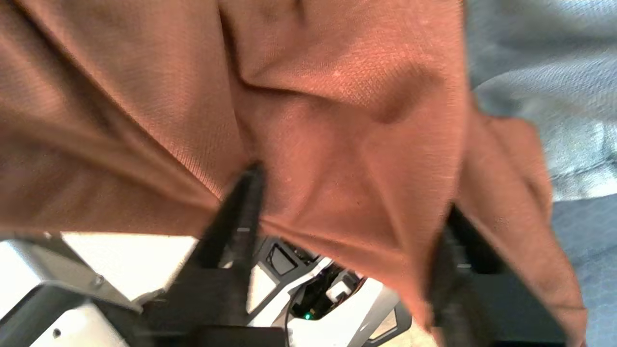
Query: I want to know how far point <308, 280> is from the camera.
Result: The distance between the camera and point <308, 280> comes out to 68.0 centimeters.
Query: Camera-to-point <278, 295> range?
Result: Point <278, 295> is at a depth of 69.0 centimeters.
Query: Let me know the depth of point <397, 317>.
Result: In camera coordinates, point <397, 317> has a depth of 63.6 centimeters.
